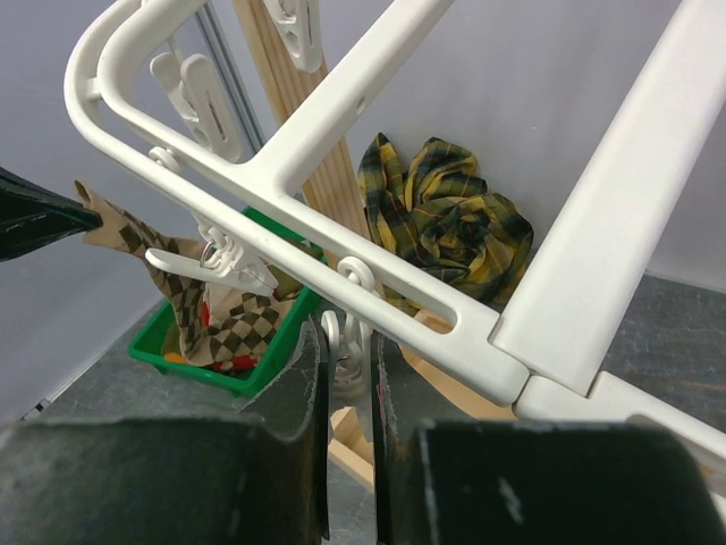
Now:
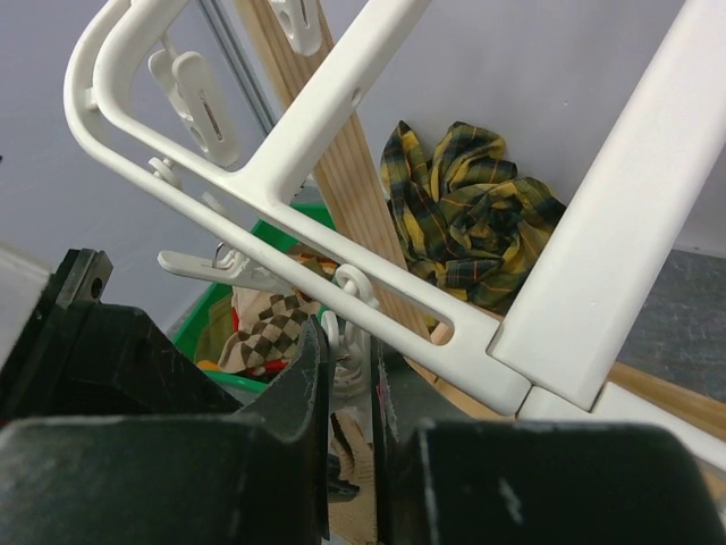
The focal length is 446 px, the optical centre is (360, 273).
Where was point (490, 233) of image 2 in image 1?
[458, 244]
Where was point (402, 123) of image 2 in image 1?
[381, 134]
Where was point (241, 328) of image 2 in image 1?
[211, 323]
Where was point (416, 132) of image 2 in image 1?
[394, 144]
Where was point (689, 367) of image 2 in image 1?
[632, 377]
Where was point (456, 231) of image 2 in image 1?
[426, 240]
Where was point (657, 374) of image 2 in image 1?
hidden
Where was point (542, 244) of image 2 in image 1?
[506, 257]
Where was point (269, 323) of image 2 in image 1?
[239, 319]
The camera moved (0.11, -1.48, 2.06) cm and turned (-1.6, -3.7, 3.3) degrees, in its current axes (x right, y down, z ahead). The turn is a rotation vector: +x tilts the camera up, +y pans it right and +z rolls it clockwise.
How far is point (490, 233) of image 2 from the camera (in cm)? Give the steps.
Match in image 1: (458, 244)
Lens distortion: small
Corrected for the turn = (458, 244) rotated by (1.6, 3.7, -3.3) degrees = (487, 224)
Shift in y = 224 − 233 = -9 px, too small to triangulate
Estimated depth ≈ 60.8 cm
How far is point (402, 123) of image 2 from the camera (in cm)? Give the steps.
Match in image 1: (381, 134)
Lens distortion: small
Corrected for the turn = (381, 134) rotated by (1.6, 3.7, -3.3) degrees = (402, 118)
Shift in y = 118 − 123 = -5 px, too small to triangulate
Estimated depth ≈ 74.1 cm
